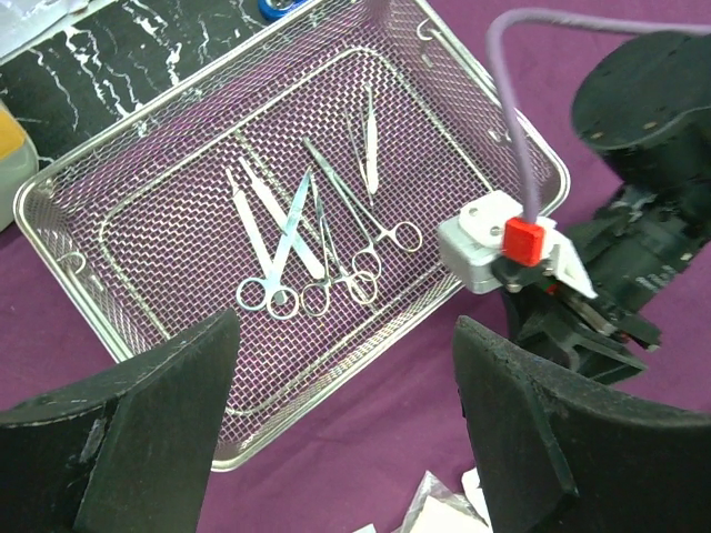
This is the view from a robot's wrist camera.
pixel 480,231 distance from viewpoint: 217 mm.
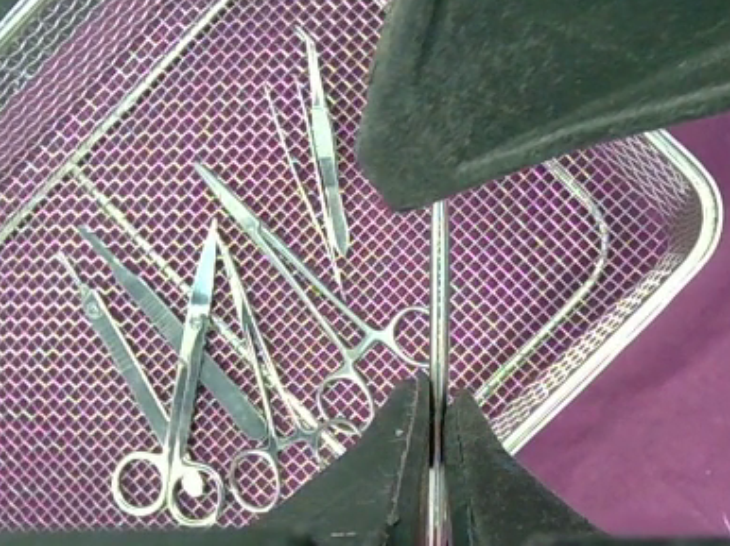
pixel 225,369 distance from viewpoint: 344 mm.
